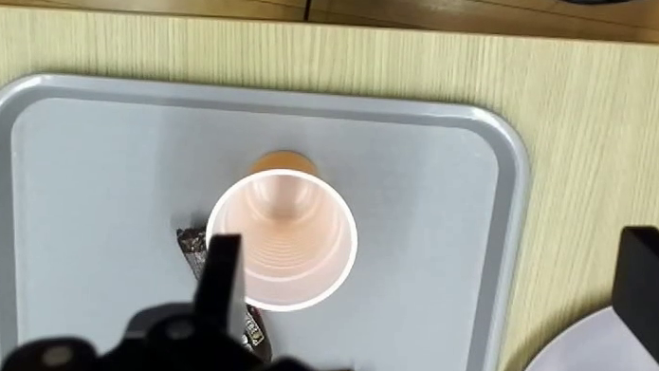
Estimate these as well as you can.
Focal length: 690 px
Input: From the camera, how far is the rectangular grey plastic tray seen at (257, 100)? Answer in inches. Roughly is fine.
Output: Roughly 20in.
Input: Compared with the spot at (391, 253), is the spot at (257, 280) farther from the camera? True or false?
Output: False.
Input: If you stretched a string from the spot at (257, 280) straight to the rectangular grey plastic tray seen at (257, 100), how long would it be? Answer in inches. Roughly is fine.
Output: Roughly 5in.
